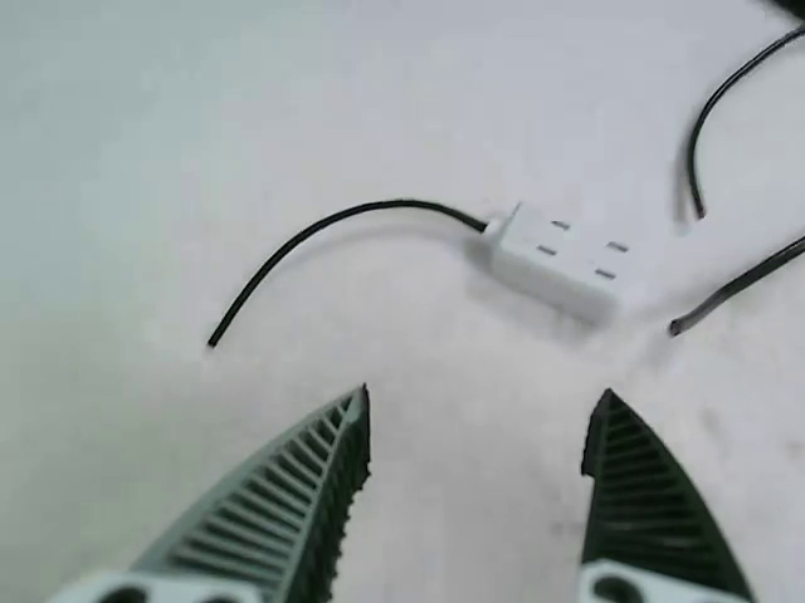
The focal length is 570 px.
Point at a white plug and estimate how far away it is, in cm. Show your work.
Position in the image: (576, 266)
Opposite edges: (489, 225), (636, 293)
Apparent size = √((636 - 489)² + (293 - 225)²) = 162 px
Physical size ≈ 5.3 cm
Distance from the camera = focal length × physical size / apparent size = 570 × 5.3 / 162 = 18.6 cm
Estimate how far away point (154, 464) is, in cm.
18.1
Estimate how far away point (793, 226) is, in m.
0.19
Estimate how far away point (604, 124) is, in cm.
21.4
